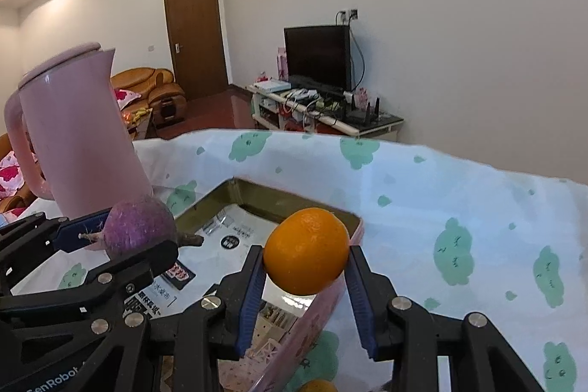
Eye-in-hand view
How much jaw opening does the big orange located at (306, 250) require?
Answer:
I'd put it at 3.8 centimetres.
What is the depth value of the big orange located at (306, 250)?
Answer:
10.1 centimetres or so.
